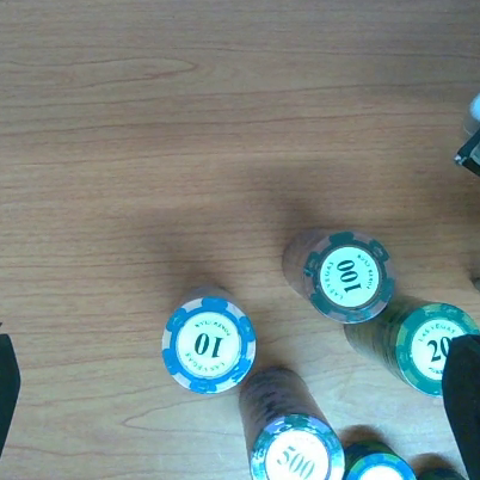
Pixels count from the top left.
Query: Figure out the distance from the fingertips to the chip near (209, 336). Measure in centimeters.
Result: 10.4 centimeters
